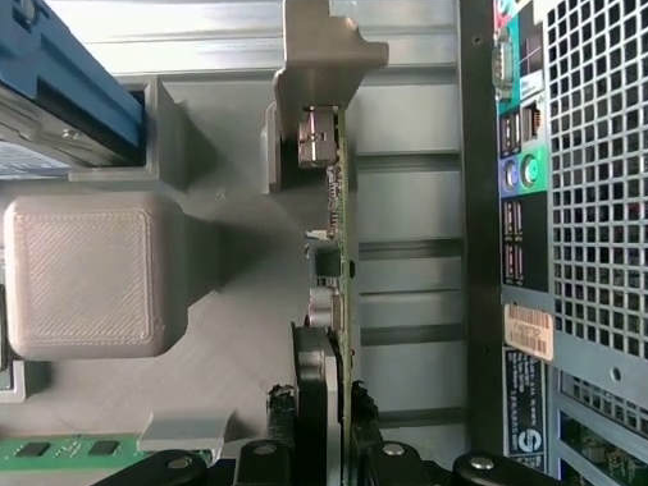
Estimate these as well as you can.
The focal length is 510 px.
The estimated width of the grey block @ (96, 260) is 30 mm.
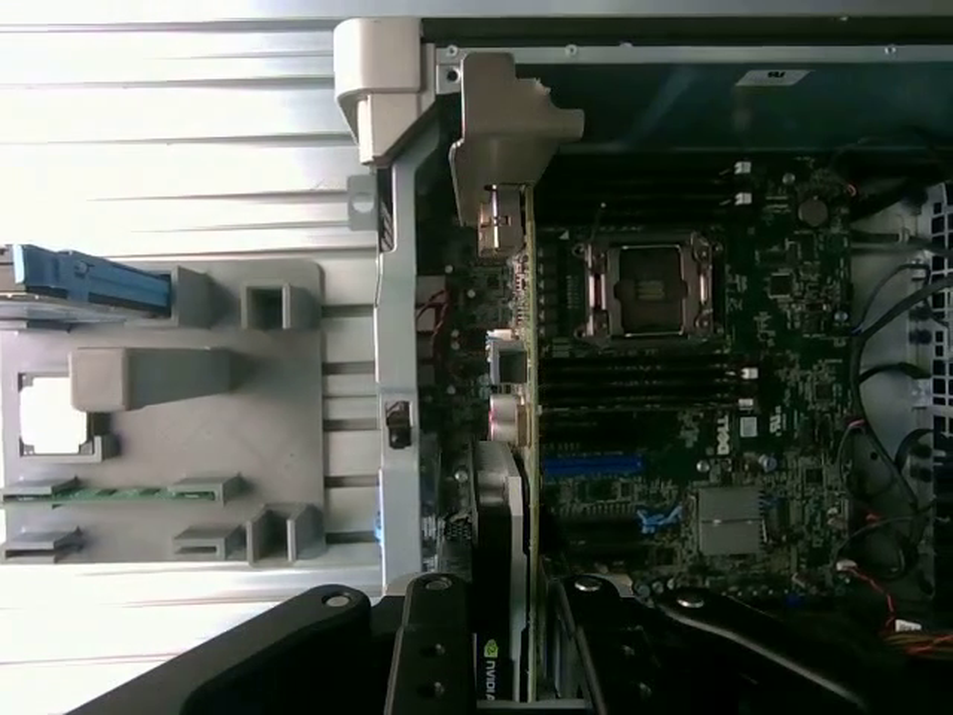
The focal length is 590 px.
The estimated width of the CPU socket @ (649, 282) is 84 mm.
